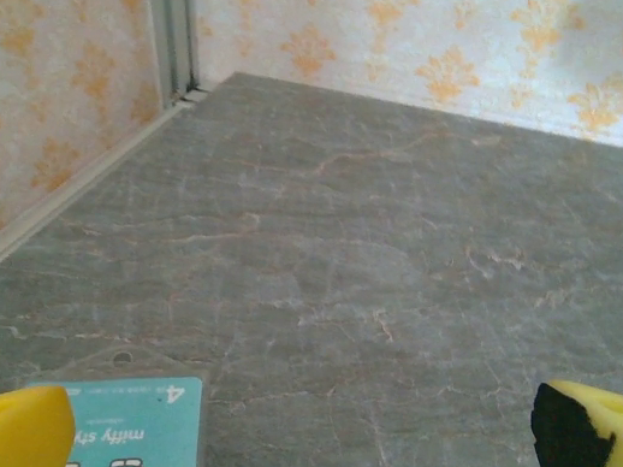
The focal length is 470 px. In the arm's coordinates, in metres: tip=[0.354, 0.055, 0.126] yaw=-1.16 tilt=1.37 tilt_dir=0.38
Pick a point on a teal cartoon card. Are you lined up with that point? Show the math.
Teal cartoon card: pixel (135, 442)
Where the gripper would land if lowered vertically: below the picture
Gap right in the picture ≈ -0.057 m
Gap up in the picture ≈ 0.049 m
Picture right, in the arm's axes = (cos(yaw), sin(yaw)) = (cos(-1.16), sin(-1.16)) = (0.399, -0.917)
Picture up, in the arm's axes = (-sin(yaw), cos(yaw)) = (0.917, 0.399)
Move = gap right · picture right + gap up · picture up = -0.057 · (0.399, -0.917) + 0.049 · (0.917, 0.399) = (0.022, 0.072) m
Target = tip + move = (0.354, 0.055) + (0.022, 0.072) = (0.376, 0.127) m
Distance to move = √(0.022² + 0.072²) = 0.075 m
Lined up (within 0.02 m)? 0.075 ≥ 0.02, so no
